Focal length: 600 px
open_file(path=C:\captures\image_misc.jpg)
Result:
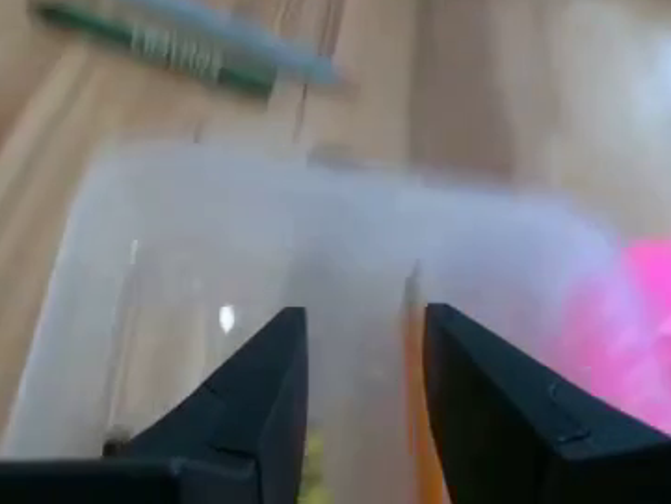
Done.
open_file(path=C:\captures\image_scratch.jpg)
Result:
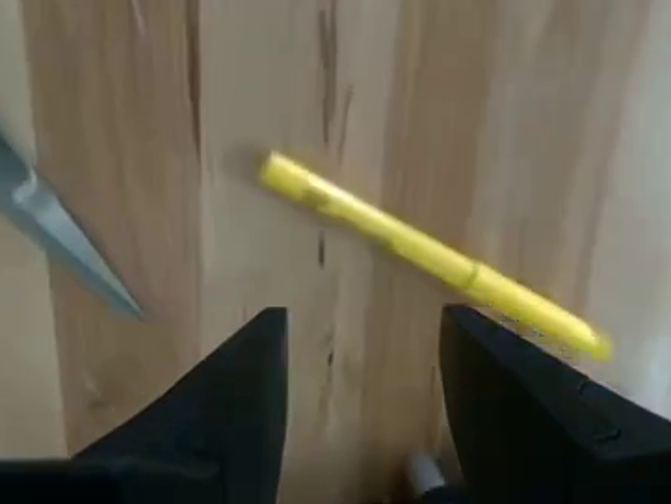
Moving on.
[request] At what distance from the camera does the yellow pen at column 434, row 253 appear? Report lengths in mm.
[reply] 189
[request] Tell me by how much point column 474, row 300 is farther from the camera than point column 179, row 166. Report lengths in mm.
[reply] 43
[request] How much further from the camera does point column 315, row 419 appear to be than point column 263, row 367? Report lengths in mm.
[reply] 128
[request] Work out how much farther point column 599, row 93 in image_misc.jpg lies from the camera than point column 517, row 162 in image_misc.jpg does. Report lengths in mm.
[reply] 43
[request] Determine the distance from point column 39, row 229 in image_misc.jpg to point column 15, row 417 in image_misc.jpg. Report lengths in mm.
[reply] 50
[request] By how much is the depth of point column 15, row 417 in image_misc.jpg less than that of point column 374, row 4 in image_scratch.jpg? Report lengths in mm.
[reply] 36
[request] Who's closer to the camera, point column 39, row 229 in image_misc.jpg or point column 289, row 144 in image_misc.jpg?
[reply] point column 39, row 229 in image_misc.jpg
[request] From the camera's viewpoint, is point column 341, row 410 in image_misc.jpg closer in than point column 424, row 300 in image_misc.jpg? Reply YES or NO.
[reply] YES
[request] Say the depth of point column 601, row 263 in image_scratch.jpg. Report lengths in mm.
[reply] 216
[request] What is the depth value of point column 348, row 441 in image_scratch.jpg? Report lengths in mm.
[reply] 217
